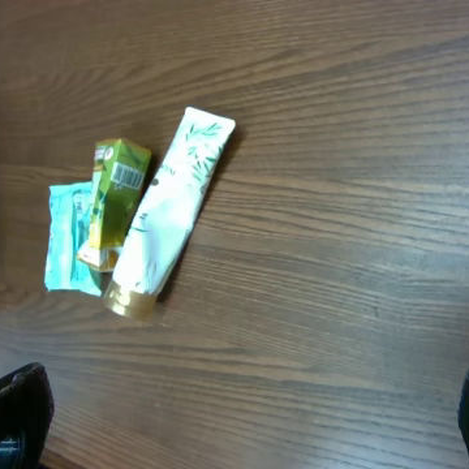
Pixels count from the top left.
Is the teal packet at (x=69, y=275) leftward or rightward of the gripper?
left
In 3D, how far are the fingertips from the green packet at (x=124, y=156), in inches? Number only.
14.4
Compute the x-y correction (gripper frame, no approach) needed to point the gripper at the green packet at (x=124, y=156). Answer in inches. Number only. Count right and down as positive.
[-5.1, 1.4]
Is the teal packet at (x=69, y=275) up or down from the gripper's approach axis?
down
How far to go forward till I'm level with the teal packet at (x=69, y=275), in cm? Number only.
33.2
